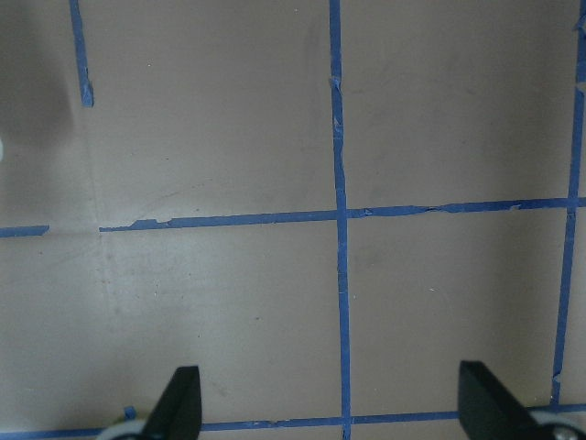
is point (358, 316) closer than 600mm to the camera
Yes
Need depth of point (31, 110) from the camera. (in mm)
412mm
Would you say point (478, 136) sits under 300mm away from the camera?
No
